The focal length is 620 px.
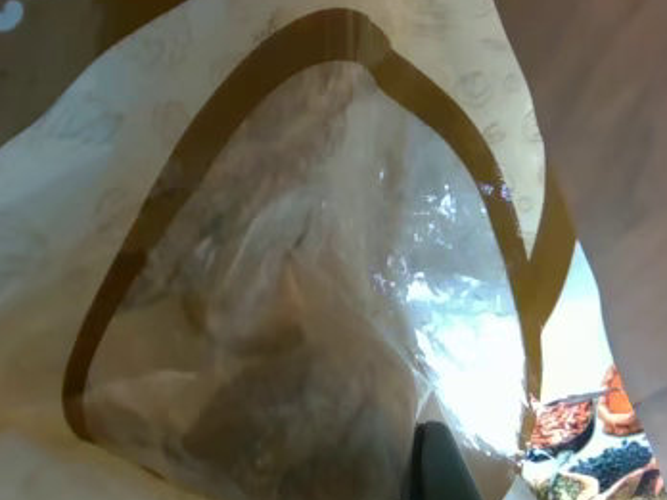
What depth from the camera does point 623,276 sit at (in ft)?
0.52

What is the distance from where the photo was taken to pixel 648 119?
5.90 inches

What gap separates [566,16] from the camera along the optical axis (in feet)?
0.48

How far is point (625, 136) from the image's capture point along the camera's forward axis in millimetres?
151

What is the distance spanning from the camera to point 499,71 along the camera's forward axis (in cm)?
14.5

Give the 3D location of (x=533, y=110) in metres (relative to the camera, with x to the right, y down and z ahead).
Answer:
(0.047, -0.033, 0.149)

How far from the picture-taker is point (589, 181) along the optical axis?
0.15 metres

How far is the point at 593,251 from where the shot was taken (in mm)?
158

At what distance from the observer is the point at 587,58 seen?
0.15 meters

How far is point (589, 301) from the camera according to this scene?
0.16 meters

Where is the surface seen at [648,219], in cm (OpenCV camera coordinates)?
(7.8, -0.8, 15.5)
